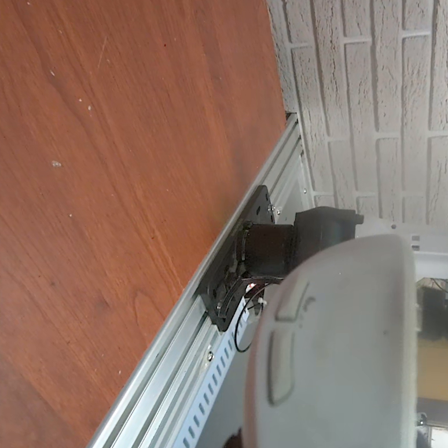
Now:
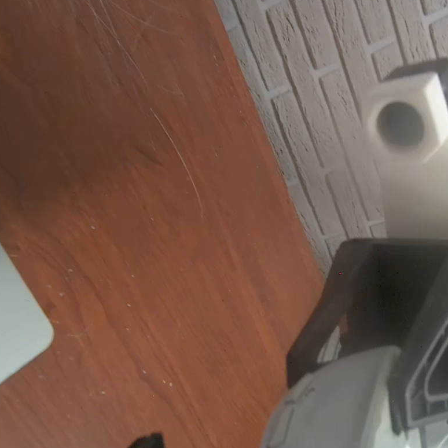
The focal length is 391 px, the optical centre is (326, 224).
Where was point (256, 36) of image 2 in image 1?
out of view
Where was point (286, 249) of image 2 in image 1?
[247, 34]
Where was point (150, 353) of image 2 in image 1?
[63, 55]
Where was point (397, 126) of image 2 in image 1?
moved
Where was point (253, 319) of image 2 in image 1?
[200, 89]
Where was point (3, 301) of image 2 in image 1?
out of view
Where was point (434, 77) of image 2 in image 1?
moved
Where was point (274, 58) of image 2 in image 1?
out of view
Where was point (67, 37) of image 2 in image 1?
out of view
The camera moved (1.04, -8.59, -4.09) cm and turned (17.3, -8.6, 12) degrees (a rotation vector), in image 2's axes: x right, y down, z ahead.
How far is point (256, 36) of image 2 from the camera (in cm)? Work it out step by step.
Same point in image 1: out of view, so can't triangulate
Depth: about 63.4 cm
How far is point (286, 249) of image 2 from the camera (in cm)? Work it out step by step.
Same point in image 1: (247, 34)
Lens distortion: small, but non-square pixels can throw off triangulation
Depth: about 59.5 cm
